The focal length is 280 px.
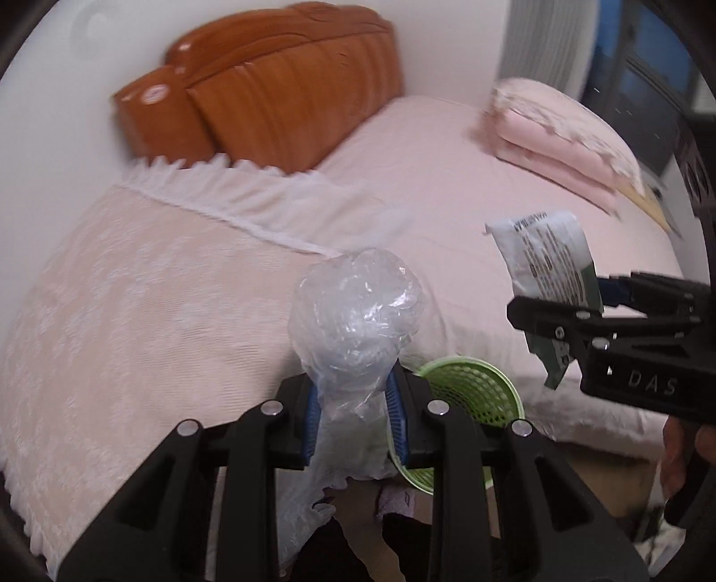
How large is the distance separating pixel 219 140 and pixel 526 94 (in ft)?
3.584

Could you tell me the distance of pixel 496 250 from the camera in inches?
25.99

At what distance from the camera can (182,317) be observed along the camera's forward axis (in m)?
0.218

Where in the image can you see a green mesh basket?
[475, 390]

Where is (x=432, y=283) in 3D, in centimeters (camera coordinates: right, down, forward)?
(18.1, -2.0, 60.4)

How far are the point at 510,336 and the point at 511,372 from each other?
0.078 meters

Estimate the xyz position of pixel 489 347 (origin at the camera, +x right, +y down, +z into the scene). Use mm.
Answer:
(290, 117, 526)

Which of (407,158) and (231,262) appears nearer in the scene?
(231,262)

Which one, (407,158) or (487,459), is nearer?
(487,459)

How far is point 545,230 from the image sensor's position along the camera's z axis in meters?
0.117

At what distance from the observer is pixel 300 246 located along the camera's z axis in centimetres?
25.1

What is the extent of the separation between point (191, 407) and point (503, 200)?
95.2 cm

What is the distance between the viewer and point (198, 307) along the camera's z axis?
8.79 inches

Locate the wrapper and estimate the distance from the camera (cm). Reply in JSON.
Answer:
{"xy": [546, 264], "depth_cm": 11.6}

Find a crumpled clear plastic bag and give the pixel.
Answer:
[358, 309]

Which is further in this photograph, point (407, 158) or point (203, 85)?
point (407, 158)

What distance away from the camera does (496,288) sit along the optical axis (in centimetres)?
59.4

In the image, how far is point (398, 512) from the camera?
694 mm

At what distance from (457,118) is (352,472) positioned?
5.055 ft

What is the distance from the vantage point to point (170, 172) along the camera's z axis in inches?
14.24
